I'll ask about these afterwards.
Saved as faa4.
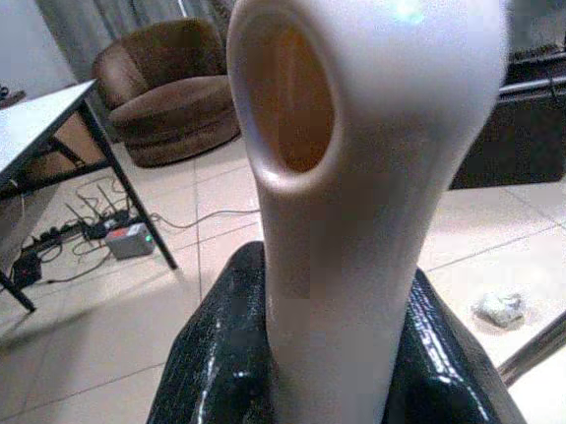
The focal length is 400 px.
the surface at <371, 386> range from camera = 6.0cm
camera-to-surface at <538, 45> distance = 109.0cm
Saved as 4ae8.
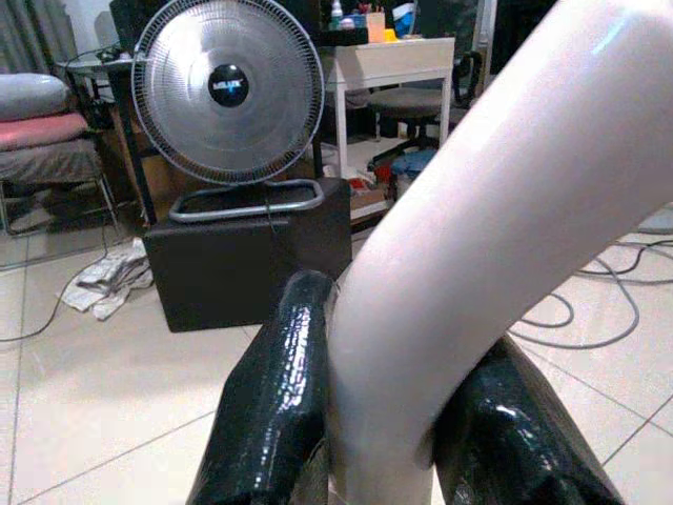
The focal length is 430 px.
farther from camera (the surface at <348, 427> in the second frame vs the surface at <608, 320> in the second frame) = the surface at <608, 320> in the second frame
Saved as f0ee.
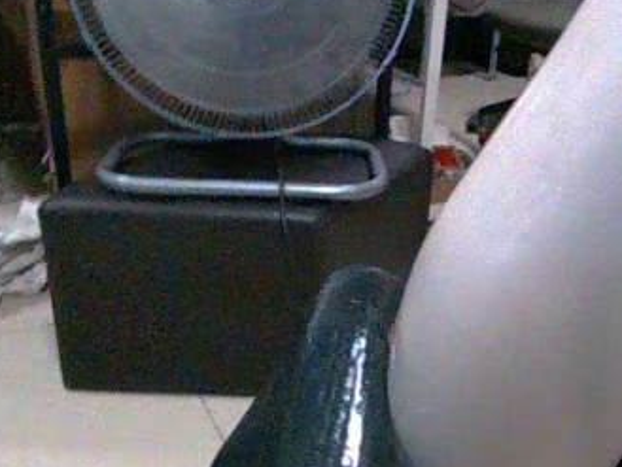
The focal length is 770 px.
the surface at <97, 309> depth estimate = 102.5cm
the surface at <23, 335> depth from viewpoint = 118.8cm
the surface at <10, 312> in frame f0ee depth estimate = 123.9cm
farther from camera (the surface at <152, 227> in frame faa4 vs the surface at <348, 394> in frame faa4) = the surface at <152, 227> in frame faa4
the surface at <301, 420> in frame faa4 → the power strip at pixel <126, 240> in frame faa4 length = 146.0cm
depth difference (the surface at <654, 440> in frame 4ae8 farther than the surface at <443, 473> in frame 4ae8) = 70.1cm
